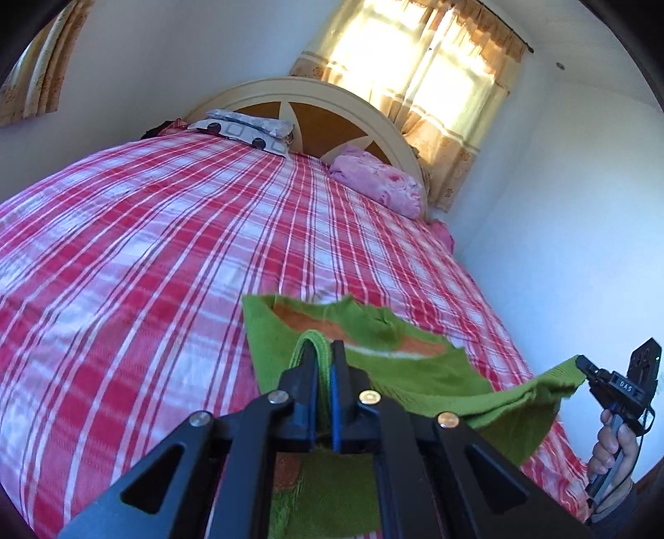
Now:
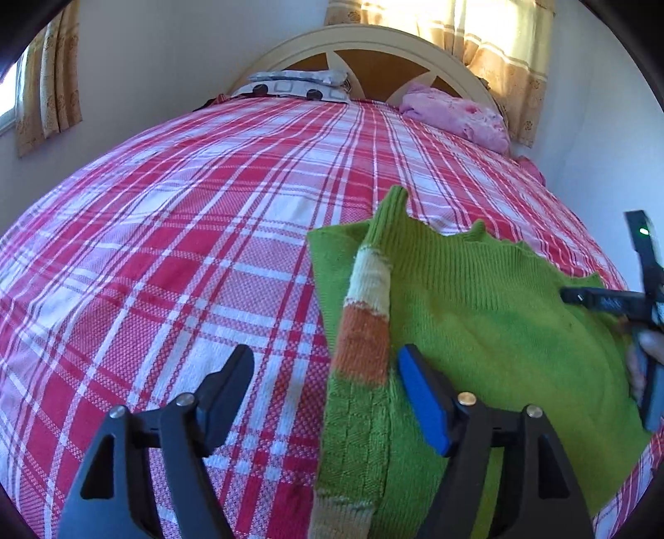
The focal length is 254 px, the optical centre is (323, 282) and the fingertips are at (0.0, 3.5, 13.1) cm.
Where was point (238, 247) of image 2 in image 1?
[200, 299]
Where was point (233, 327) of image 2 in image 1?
[200, 345]
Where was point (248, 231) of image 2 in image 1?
[205, 289]
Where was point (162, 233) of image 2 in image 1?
[149, 278]
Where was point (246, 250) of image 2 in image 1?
[205, 302]
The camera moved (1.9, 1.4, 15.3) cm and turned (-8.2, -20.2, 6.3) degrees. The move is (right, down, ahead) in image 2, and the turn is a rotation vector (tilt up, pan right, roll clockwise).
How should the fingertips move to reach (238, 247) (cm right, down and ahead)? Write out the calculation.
In image 1: (200, 299)
Lens distortion: too large to triangulate
Depth by eye ~ 18.3 cm
Right of the camera ~ -6.4 cm
Down from the camera ~ -2.6 cm
From the fingertips = (right, down, depth) - fingertips = (-6.4, -2.6, 18.3) - (0.0, 3.5, 13.1) = (-6.4, -6.1, 5.2) cm
Between the fingers? no
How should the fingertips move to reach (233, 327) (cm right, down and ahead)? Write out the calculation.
In image 1: (200, 345)
Lens distortion: too large to triangulate
Depth by eye ~ 13.8 cm
Right of the camera ~ -5.2 cm
Down from the camera ~ 2.6 cm
From the fingertips = (right, down, depth) - fingertips = (-5.2, 2.6, 13.8) - (0.0, 3.5, 13.1) = (-5.2, -0.9, 0.7) cm
Between the fingers? no
